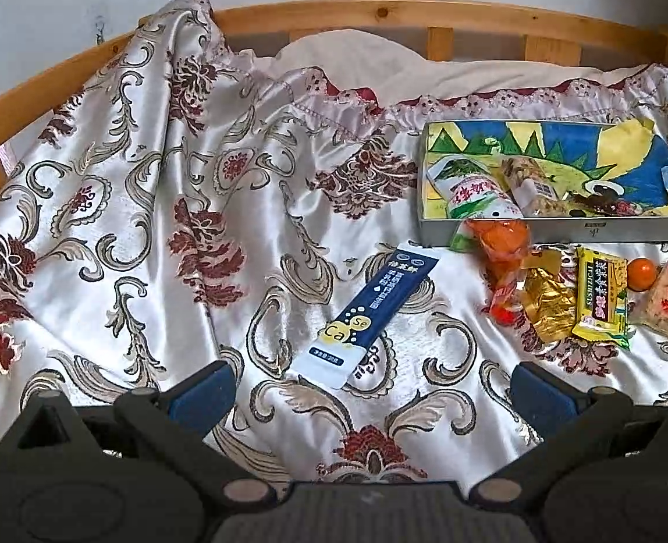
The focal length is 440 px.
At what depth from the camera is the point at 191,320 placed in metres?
0.333

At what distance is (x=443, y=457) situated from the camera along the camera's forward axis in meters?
0.259

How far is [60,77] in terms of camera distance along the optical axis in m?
0.479

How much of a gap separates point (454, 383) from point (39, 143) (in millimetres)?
484

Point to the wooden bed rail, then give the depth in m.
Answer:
(370, 17), 0.688 m

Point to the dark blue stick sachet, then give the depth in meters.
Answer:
(368, 316), 0.339 meters

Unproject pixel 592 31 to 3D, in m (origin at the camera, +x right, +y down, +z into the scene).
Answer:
(0.489, -0.465, 0.626)

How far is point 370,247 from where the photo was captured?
0.433 m

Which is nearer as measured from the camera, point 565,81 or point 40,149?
point 40,149

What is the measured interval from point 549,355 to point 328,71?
0.578 m

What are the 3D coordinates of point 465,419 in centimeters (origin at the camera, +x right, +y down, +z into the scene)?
(8.9, 10.3, 27.6)

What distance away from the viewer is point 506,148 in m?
0.562

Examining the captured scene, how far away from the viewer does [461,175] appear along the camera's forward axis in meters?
0.488

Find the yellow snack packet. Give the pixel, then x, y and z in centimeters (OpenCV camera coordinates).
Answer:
[603,296], at (24.4, 2.4, 33.8)

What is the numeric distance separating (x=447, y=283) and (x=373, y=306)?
0.247 ft

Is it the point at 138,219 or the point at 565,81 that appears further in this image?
the point at 565,81

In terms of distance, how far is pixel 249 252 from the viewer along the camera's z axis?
389 millimetres

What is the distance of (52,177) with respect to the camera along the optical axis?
0.388m

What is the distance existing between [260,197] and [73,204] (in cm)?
19.4

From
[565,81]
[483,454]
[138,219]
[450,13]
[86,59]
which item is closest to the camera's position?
[483,454]

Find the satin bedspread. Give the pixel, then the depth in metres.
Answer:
(231,229), 0.425 metres
